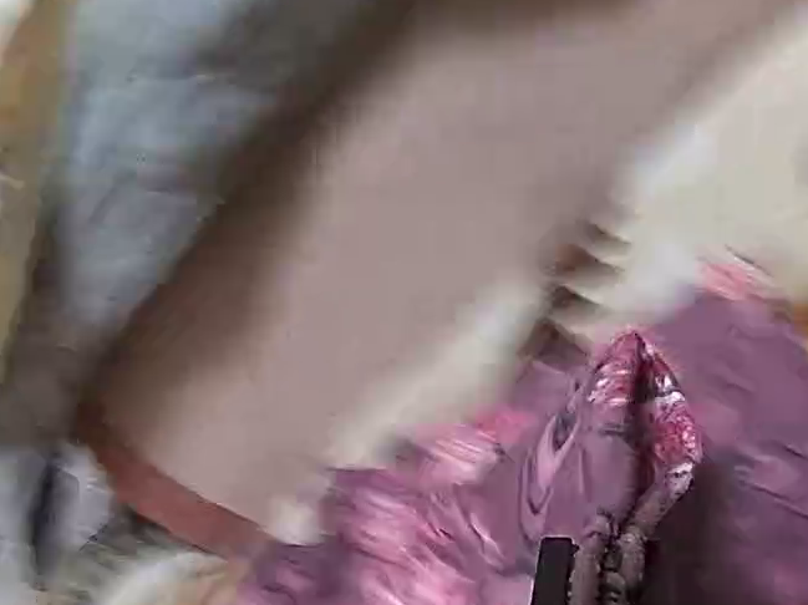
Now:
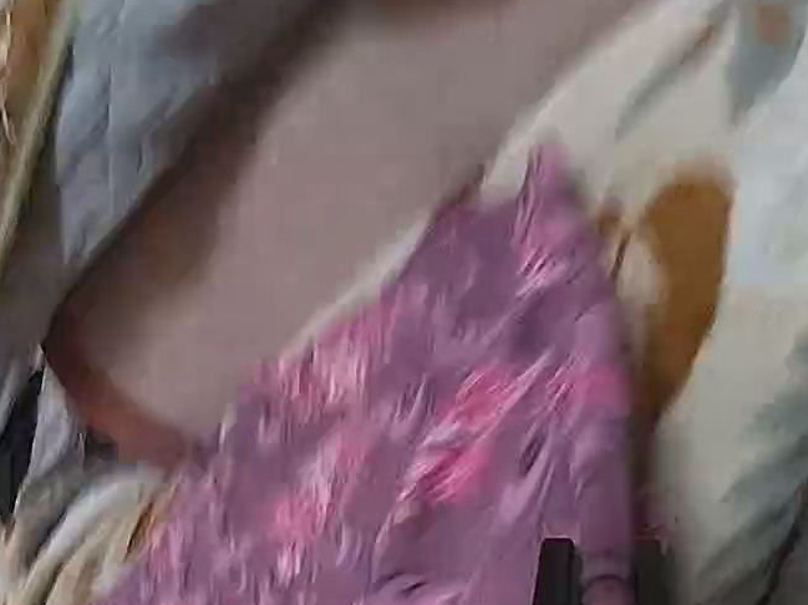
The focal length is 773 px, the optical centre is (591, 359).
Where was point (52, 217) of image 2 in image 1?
[69, 280]
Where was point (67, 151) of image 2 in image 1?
[88, 194]
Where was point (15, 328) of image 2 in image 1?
[32, 405]
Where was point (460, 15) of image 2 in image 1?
[571, 25]
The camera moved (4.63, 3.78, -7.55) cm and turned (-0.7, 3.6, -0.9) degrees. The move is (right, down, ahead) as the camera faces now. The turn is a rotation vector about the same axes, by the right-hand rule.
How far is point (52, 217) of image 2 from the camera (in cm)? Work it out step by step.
Match in image 1: (69, 280)
Lens distortion: too large to triangulate
Estimated depth ≈ 36.8 cm
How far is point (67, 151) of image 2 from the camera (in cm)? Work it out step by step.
Match in image 1: (88, 194)
Lens distortion: too large to triangulate
Estimated depth ≈ 34.8 cm
